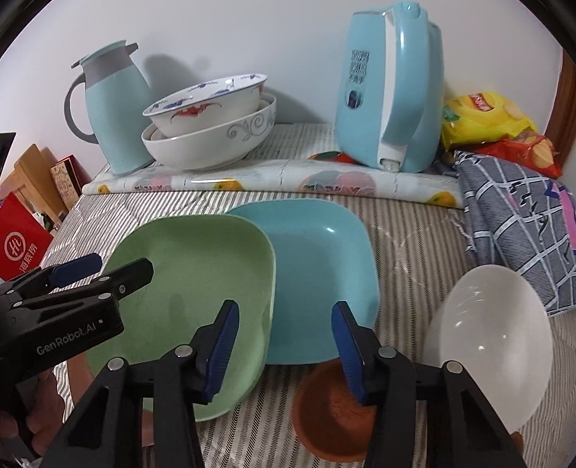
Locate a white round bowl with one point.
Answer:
(492, 342)

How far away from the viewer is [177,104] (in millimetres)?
317

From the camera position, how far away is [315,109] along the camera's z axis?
0.371m

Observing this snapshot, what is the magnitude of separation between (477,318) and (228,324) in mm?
185

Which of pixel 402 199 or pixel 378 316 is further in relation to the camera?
pixel 402 199

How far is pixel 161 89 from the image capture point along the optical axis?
352 mm

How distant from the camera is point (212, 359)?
0.071m

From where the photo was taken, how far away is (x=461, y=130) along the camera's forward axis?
23.8 centimetres

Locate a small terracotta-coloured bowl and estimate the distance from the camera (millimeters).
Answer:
(327, 415), 121 millimeters

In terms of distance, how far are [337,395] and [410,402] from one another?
3.87 inches

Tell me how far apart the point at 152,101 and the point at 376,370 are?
46.1 centimetres

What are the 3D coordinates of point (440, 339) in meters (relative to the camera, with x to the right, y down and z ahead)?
(0.084, 0.056, 0.100)

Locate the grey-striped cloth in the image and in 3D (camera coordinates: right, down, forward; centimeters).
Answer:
(396, 254), at (10.2, 1.8, 20.7)

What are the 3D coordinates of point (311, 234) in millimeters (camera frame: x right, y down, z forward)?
(22, 1, 218)

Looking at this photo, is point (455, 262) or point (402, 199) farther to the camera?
point (402, 199)

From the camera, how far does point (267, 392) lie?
0.467 ft

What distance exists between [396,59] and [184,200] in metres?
0.281

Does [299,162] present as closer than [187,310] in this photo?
No

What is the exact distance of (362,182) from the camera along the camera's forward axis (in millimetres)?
236

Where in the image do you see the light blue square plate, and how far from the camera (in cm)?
(319,277), 19.5 cm

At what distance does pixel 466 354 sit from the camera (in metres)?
0.135
